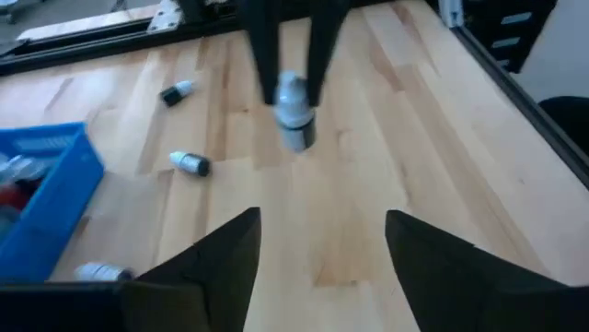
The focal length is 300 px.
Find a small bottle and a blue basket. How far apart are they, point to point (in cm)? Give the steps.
Small bottle: at (293, 113), depth ≈ 12.2 cm
Blue basket: at (33, 244), depth ≈ 23.8 cm
Offset across the image ≈ 22.7 cm
Depth offset = 23.8 − 12.2 = 11.6 cm
Straight-line distance = √(offset across the image² + depth offset²) = √(22.7² + 11.6²) = 25.5 cm
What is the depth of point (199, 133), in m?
0.346
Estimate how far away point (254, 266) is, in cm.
9.7
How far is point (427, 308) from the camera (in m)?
0.079
